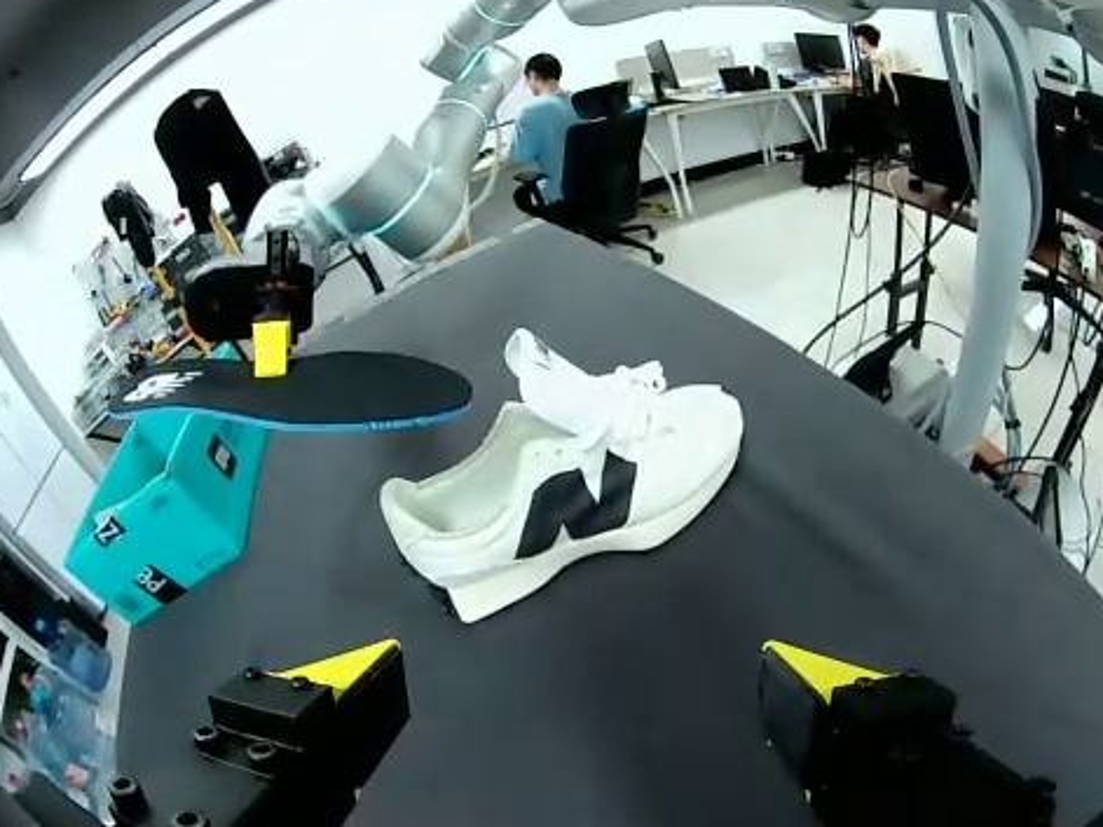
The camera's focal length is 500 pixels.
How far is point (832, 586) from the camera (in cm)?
30.9
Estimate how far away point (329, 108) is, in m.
2.14
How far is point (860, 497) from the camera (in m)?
0.35
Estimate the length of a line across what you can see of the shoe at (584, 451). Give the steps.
True size ≈ 24.7 cm
Edge pixels: (452, 605), (657, 367)
Size in the image = √((657 − 452)² + (605 − 367)²) = 314 px
